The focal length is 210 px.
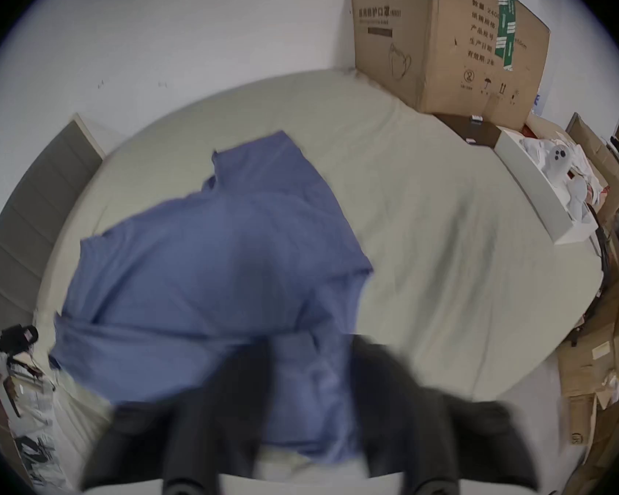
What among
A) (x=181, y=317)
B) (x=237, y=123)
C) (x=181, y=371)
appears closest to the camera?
(x=181, y=371)

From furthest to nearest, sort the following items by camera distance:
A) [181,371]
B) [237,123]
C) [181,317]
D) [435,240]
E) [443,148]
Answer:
[237,123] → [443,148] → [435,240] → [181,317] → [181,371]

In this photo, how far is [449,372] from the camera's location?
16.0 cm

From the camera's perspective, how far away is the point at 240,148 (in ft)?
1.247

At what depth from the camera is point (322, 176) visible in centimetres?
32.0

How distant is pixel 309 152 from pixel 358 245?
0.214 meters

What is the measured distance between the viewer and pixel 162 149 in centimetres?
50.0

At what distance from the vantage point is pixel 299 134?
1.311 ft

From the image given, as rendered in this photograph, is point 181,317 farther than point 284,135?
No

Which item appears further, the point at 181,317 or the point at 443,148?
the point at 443,148

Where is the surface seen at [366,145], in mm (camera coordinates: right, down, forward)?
(108, -195, 357)

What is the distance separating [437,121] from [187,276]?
2.072 ft

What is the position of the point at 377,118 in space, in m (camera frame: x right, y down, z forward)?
(0.160, -0.306, 0.417)

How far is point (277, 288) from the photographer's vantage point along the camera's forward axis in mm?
201

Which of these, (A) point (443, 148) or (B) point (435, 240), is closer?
(B) point (435, 240)

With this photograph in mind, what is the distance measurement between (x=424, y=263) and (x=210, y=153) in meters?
0.470

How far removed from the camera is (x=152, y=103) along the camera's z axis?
2.279 ft

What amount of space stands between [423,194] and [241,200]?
27.1 cm

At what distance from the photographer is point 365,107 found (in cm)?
45.5

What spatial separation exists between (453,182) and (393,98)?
0.398 metres

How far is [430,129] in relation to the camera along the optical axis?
38.7 cm

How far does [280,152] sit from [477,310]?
1.266ft

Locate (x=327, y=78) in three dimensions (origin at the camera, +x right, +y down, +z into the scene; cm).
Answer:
(7.2, -66.6, 64.5)
